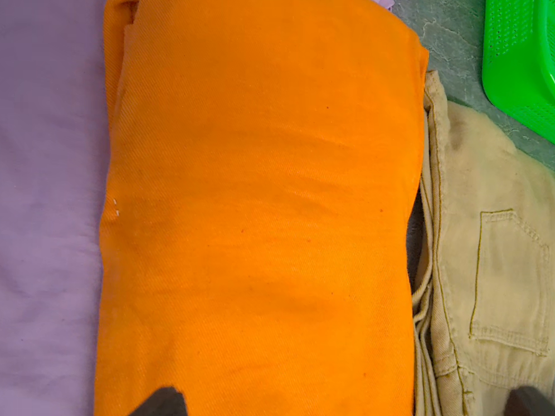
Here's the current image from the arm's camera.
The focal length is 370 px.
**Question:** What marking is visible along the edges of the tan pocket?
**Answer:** Stitched seam lines

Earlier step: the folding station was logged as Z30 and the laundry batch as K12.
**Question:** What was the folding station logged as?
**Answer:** Z30

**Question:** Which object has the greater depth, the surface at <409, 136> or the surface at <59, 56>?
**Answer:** The surface at <409, 136>.

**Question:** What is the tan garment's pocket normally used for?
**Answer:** It is used for holding small items.

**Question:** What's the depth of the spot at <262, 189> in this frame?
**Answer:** 0.239m.

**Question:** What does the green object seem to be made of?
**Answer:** Plastic

